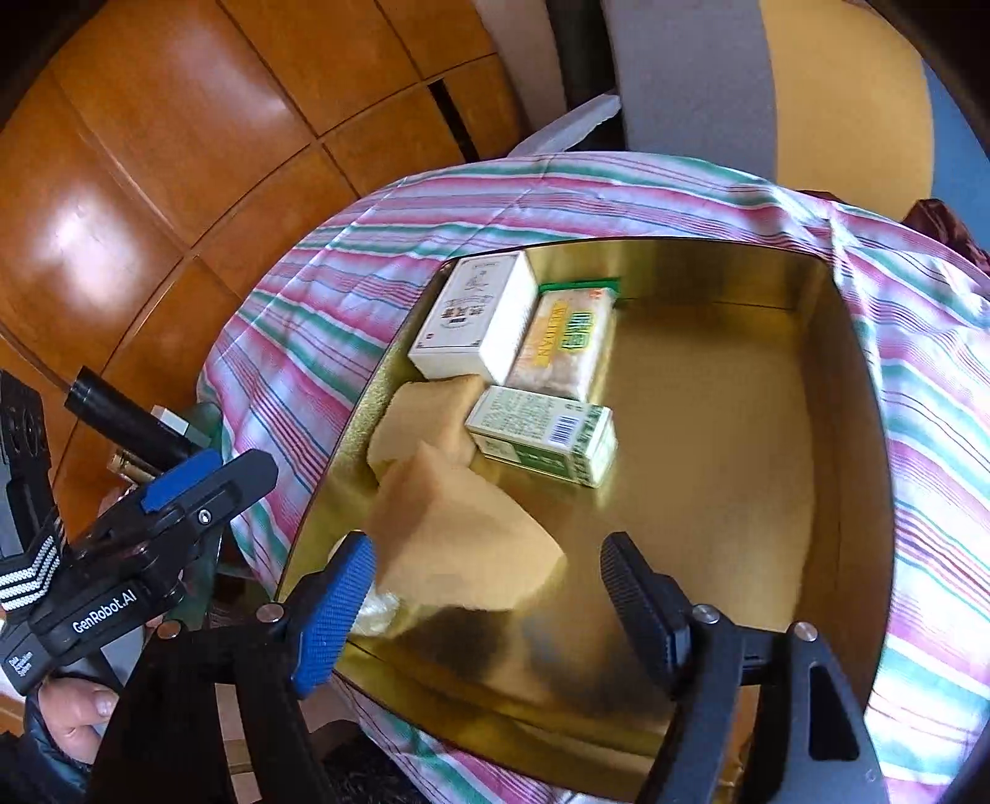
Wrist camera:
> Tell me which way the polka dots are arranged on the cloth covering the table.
The cloth has no polka dots; it is patterned with stripes.
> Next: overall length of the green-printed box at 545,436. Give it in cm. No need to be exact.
The overall length of the green-printed box at 545,436 works out to 8 cm.
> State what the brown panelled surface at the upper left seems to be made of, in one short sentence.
It seems to be made of polished wood.
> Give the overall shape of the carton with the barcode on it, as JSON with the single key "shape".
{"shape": "rectangular box"}
